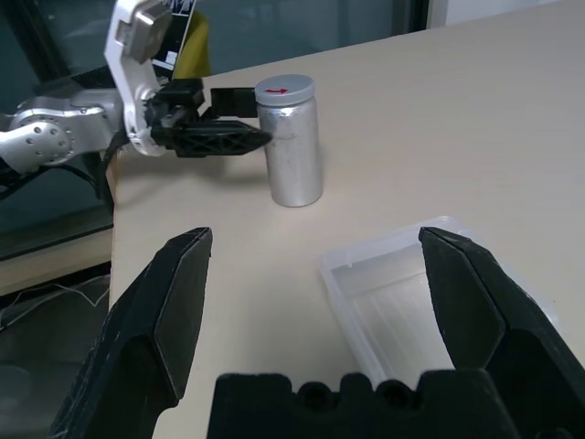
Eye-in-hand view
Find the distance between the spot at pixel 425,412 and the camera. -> About 55 mm.
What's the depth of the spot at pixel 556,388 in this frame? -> About 67 mm.
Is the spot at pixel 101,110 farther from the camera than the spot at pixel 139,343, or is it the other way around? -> The spot at pixel 101,110.
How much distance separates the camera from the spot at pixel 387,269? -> About 257 mm.
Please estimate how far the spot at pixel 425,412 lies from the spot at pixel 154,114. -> About 311 mm.
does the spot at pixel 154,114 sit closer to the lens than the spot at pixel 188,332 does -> No.
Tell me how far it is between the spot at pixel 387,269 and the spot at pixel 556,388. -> About 191 mm.
